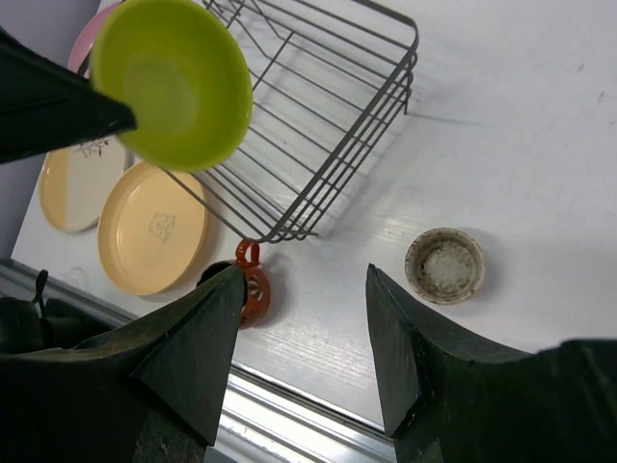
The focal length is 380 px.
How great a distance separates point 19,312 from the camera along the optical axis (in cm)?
46.0

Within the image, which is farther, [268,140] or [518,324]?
[268,140]

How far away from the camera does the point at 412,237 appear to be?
40.9cm

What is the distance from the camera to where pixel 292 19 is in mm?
526

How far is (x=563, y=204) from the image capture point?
35.9 centimetres

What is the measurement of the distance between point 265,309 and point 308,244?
3.58 inches

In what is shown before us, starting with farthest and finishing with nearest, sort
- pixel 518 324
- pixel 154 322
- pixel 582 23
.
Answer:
pixel 582 23, pixel 518 324, pixel 154 322

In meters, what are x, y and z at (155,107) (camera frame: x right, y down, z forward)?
(-0.108, -0.082, 0.252)

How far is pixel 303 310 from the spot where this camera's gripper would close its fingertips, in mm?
302

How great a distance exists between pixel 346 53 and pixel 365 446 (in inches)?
18.04

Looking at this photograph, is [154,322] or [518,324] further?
[518,324]

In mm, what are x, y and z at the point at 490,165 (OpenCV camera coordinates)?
(181, -67, 391)

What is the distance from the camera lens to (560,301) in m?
0.34

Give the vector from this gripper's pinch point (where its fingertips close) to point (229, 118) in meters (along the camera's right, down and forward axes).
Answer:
(-0.057, -0.099, 0.122)

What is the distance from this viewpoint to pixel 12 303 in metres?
0.46

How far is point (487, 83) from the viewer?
1.339ft

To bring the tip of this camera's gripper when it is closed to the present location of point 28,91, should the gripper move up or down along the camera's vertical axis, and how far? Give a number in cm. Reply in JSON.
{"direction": "up", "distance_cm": 8.9}

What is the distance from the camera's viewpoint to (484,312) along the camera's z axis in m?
0.37

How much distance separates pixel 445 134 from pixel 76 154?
1.995 feet

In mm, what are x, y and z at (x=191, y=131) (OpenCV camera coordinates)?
(-88, -69, 267)

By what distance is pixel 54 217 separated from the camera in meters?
0.64

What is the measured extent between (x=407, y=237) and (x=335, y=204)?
0.09 m

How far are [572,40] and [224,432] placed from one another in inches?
22.78

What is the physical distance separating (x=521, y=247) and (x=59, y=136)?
382 mm

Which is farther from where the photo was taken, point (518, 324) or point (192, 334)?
point (518, 324)

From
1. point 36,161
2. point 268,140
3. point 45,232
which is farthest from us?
point 36,161

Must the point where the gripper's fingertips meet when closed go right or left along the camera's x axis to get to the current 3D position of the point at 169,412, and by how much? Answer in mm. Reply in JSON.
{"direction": "left", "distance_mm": 25}
